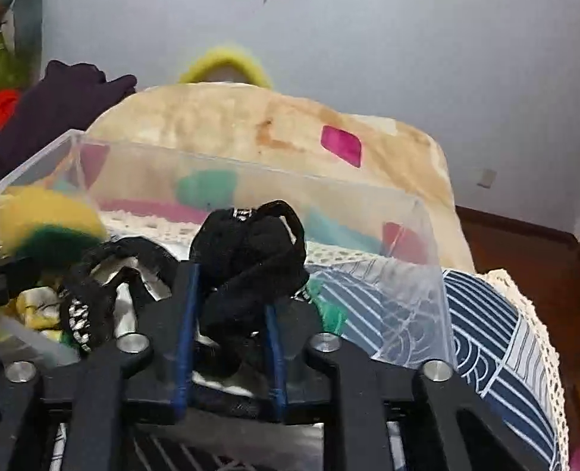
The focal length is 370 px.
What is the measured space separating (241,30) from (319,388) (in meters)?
1.43

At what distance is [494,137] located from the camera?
1466mm

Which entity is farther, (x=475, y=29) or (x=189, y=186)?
(x=475, y=29)

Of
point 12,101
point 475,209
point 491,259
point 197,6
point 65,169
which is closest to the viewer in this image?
point 65,169

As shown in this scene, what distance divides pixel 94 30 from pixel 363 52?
1.13 meters

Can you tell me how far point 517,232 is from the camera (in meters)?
1.77

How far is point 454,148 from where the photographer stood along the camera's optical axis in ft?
4.96

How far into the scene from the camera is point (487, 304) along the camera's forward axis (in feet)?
0.79

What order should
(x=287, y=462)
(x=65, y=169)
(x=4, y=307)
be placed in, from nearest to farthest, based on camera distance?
(x=4, y=307) → (x=287, y=462) → (x=65, y=169)

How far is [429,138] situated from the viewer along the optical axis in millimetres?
766

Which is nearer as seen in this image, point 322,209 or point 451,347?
point 451,347

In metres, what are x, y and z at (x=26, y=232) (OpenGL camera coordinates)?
(-0.109, -0.002, -0.126)

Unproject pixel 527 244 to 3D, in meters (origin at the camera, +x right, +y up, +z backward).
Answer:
(1.324, -0.095, -1.728)

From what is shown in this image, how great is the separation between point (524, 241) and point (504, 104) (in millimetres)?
779

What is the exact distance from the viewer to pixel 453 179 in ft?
5.27

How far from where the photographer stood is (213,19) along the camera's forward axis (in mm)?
1216

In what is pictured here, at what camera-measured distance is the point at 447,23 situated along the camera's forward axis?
1183mm

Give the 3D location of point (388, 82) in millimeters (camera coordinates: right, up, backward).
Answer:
(415, 589, -1352)

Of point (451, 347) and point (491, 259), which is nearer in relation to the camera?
point (451, 347)

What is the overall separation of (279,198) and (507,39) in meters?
1.54

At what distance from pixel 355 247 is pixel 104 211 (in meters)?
0.20

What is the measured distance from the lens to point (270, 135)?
625mm

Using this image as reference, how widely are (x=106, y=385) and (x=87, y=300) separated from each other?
56mm
